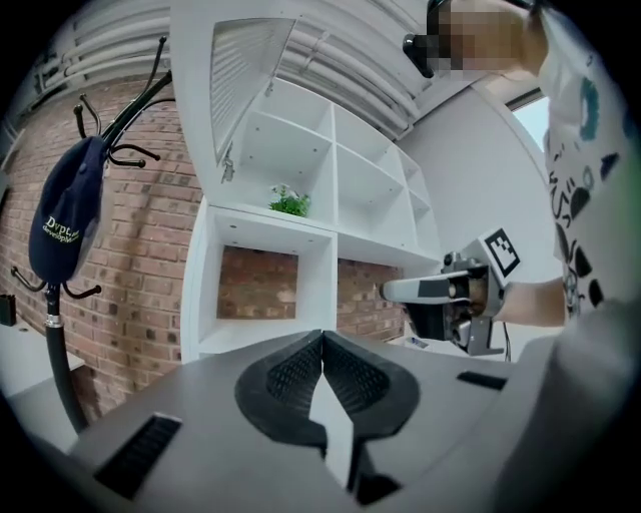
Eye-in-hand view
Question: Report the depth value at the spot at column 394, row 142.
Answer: 1376 millimeters

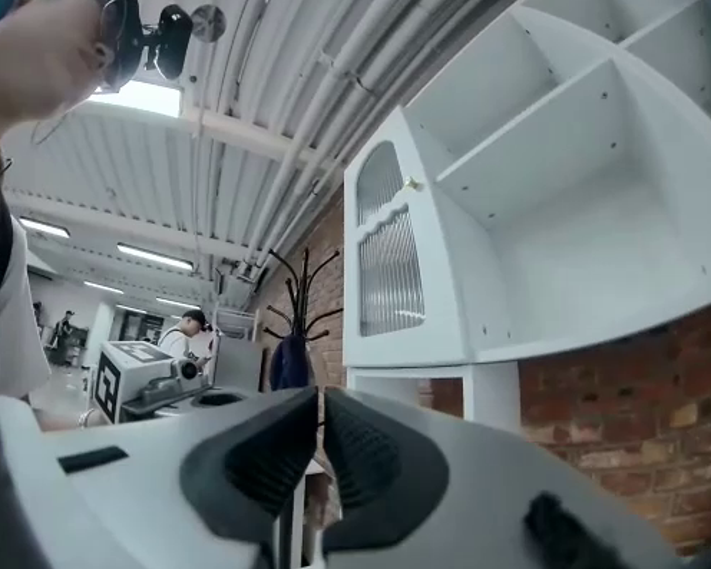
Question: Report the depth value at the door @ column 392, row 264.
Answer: 442 millimeters

